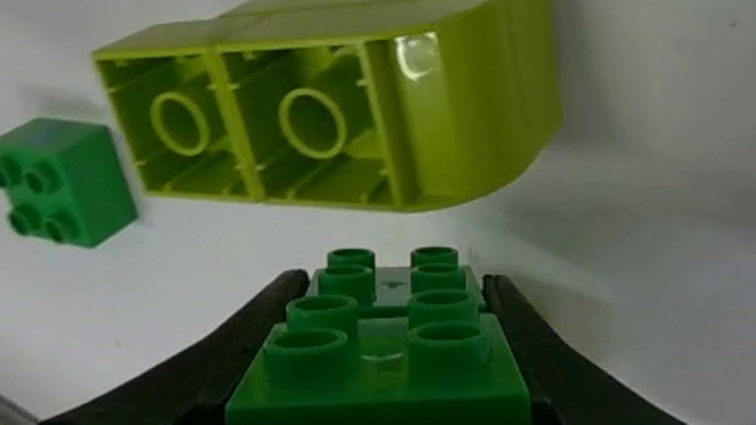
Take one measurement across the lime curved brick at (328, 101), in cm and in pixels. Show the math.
Real size ~ 8.6 cm
Opposite edges: (121, 123), (555, 78)
Size in pixels = sqrt((555 - 121)**2 + (123 - 78)**2) = 436 px
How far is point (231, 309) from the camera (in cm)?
23.9
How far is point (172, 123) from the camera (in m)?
0.15
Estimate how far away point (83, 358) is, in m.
0.30
